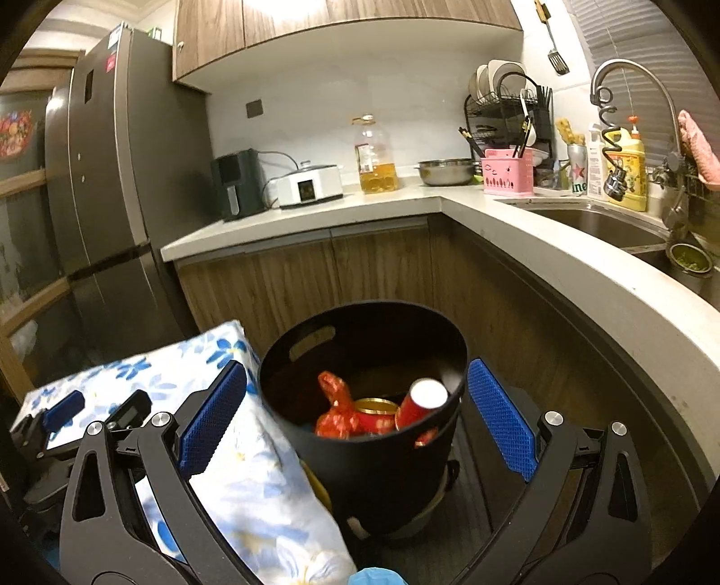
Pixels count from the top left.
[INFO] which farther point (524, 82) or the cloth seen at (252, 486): point (524, 82)
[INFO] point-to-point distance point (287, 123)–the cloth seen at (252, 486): 139 cm
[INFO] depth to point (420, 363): 37 cm
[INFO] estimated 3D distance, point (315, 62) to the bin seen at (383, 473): 153 cm
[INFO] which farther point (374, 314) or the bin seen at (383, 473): point (374, 314)
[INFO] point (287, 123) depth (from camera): 115 cm
